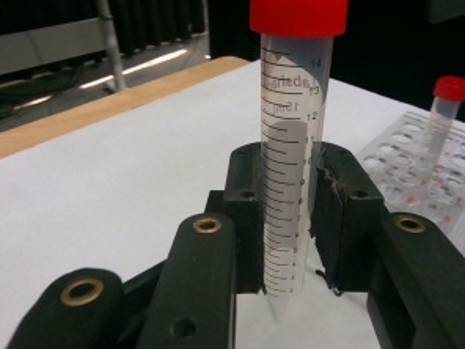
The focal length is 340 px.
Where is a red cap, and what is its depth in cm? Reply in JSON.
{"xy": [299, 5], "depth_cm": 6.0}
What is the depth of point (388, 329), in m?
0.070
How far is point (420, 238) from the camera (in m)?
0.067
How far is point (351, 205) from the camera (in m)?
0.074
